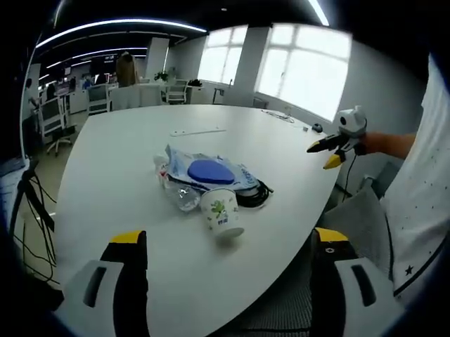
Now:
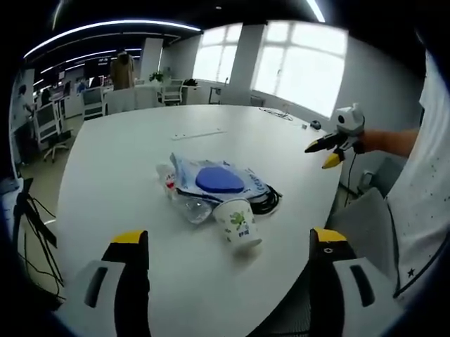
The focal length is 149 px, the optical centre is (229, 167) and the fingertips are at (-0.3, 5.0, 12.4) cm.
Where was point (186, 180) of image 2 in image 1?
[177, 169]
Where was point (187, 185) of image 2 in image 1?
[178, 173]
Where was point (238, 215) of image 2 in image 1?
[219, 204]
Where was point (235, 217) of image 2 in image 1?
[216, 205]
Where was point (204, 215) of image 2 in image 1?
[193, 203]
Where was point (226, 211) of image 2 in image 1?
[210, 199]
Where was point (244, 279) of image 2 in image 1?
[225, 268]
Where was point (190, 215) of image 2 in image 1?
[181, 203]
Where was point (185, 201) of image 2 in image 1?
[177, 190]
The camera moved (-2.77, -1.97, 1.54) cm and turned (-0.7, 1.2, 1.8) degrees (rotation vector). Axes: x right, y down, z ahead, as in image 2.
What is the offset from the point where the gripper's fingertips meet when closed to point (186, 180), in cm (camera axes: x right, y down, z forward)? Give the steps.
Match in image 1: (177, 169)
Lens distortion: too large to triangulate
Depth by eye ≈ 26.3 cm
Right of the camera ≈ -7.9 cm
Down from the camera ≈ 2.5 cm
Offset = (right, down, depth) − fingertips = (-7.9, 2.5, 26.3) − (-0.3, 5.0, 12.4) = (-7.6, -2.5, 13.9) cm
Between the fingers? no
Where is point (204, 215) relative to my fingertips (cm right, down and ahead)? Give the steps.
Match in image 1: (193, 203)
Lens distortion: small
With the camera's turn undone = (193, 203) rotated by (0.7, -1.2, -1.8) degrees = (191, 202)
Parallax in x = 191 − 204 = -13 px
Pixels from centre = 191 − 229 = -38 px
Depth = (focal length × move right − pixels from centre × move ahead) ÷ parallax = (149 × (-2.77) − (-38) × 1.54) ÷ (-13) = (-412.73 − (-58.52)) ÷ (-13) = -354.21 ÷ (-13) = 27.2 cm
Right of the camera ≈ -4.8 cm
Down from the camera ≈ 9.2 cm
Offset = (right, down, depth) − fingertips = (-4.8, 9.2, 27.2) − (-0.3, 5.0, 12.4) = (-4.5, 4.2, 14.8) cm
Between the fingers? no
